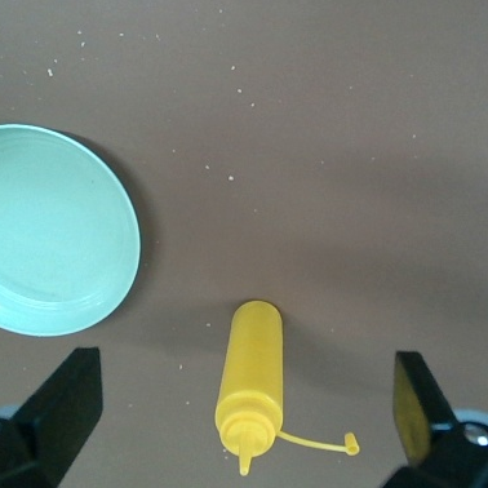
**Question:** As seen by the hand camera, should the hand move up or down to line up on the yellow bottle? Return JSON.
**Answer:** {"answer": "down"}

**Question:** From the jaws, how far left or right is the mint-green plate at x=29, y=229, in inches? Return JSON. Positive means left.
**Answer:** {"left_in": 8.8}

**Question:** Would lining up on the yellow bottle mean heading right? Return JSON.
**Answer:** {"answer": false}

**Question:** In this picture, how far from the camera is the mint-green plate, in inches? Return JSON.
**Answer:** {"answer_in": 18.1}

